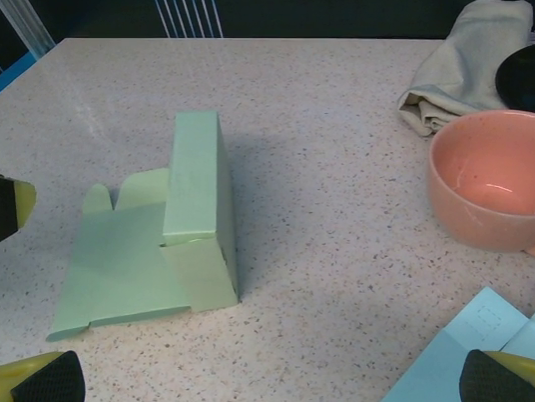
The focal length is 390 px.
Is the pale green paper box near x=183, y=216 left or right of the robot hand? Reply in plain English.

Relative to my fingers, the pale green paper box is on my left.

in gripper-cam coordinates, is the beige cloth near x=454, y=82 an up move or a down move? Reply in plain English.

Judging by the wrist camera, the tool tip reaches alignment with the beige cloth by moving up.

If the end effector travels 64 cm straight along where it's pointed, does it stop short of the beige cloth? Return a boolean.

false

How far apart sideways are the gripper tips and the beige cloth, and in what direction? A rough figure will do. Reply in plain English.

To be in line with the beige cloth, the fingertips should slide 20 cm to the right.

how far forward must the claw go to be level with the pale green paper box
A rough figure will do. Reply in plain English.

The gripper's remaining advance to be level with the pale green paper box is 19 cm.

